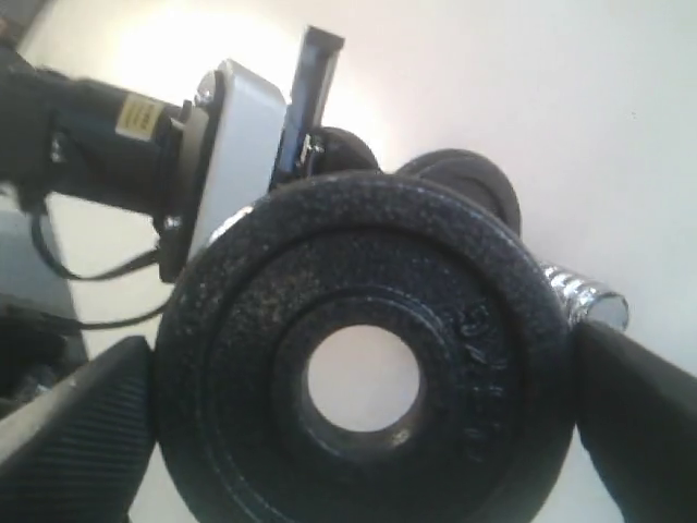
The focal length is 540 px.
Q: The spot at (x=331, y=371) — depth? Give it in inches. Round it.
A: Looks like 15 in.
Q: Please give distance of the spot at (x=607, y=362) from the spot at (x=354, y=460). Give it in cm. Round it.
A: roughly 5 cm
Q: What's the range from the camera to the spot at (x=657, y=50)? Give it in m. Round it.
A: Maybe 0.34 m.
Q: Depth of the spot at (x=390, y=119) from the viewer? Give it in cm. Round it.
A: It's 48 cm away.
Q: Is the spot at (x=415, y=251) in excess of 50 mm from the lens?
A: Yes
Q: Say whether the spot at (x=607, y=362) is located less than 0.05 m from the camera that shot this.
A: No
